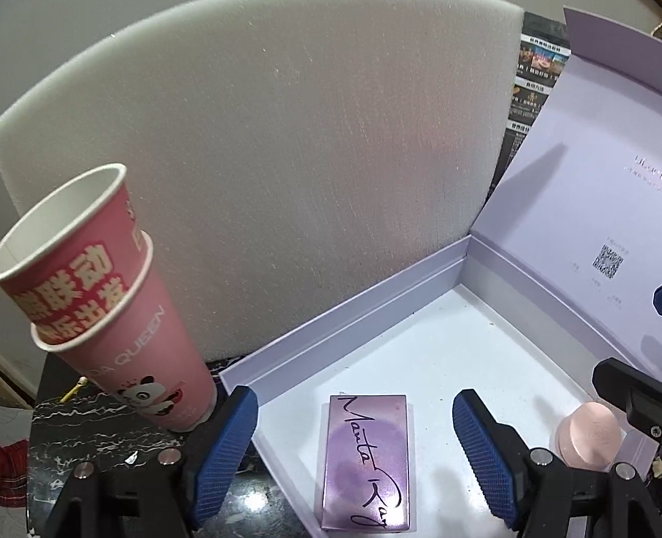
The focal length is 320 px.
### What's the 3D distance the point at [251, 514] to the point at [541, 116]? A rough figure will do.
about 38 cm

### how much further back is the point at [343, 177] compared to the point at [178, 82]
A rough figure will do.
about 6 cm

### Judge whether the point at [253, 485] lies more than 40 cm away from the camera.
nope

